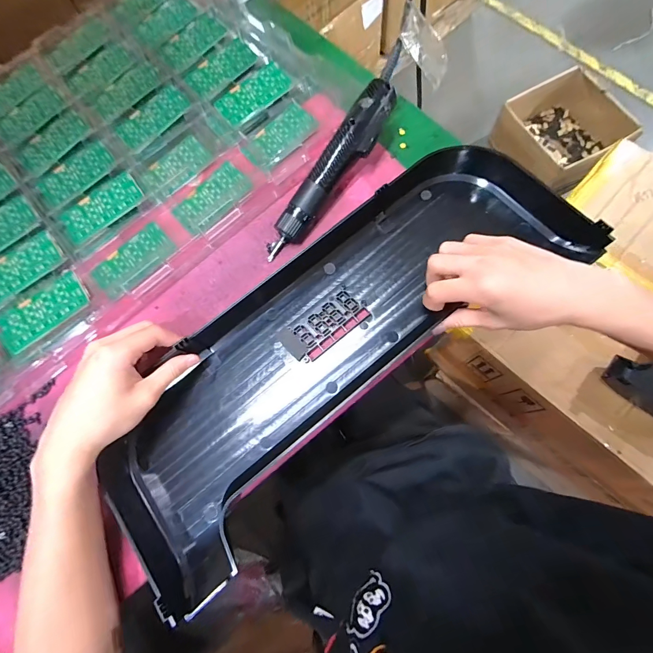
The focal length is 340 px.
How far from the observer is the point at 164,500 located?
1.050ft

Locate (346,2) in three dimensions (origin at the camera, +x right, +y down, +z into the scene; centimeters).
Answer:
(6.3, -102.4, 108.5)

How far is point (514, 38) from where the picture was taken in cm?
141.6

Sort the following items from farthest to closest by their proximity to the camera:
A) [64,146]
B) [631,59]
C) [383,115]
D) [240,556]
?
[631,59] > [240,556] > [64,146] > [383,115]

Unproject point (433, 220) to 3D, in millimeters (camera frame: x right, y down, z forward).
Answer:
(121, -120, 391)

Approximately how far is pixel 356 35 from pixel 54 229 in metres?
1.269

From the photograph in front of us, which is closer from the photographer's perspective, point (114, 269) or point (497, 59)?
point (114, 269)

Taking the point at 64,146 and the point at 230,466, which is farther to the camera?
the point at 64,146

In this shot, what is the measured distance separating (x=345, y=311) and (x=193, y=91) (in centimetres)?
35.7

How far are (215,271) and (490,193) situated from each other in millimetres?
315

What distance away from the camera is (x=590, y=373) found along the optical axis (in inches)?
21.70

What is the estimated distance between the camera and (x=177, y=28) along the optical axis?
0.492m

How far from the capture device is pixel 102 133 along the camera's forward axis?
17.23 inches

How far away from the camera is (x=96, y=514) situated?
0.933 feet

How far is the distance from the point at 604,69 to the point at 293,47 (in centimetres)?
154.6

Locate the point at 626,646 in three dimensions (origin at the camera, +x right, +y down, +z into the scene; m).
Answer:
(0.174, 0.185, 0.199)

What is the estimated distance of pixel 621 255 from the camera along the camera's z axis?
611mm

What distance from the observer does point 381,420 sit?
0.501 metres

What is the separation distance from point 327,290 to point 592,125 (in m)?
1.440

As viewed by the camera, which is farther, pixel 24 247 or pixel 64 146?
pixel 64 146

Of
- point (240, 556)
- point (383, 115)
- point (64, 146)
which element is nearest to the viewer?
point (383, 115)

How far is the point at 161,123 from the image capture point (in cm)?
43.7

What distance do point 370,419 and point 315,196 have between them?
31.3 centimetres
